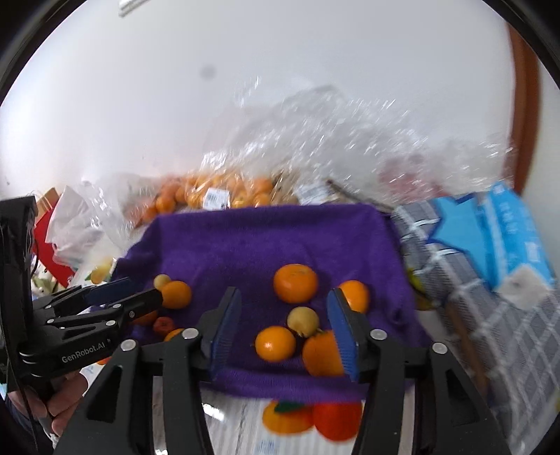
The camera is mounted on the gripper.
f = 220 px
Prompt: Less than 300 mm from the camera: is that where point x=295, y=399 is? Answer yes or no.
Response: Yes

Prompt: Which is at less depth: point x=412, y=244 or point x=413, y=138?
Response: Point x=412, y=244

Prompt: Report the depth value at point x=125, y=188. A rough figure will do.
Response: Roughly 287 mm

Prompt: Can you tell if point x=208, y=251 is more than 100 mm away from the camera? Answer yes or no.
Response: Yes

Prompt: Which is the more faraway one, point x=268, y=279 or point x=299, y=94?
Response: Point x=299, y=94

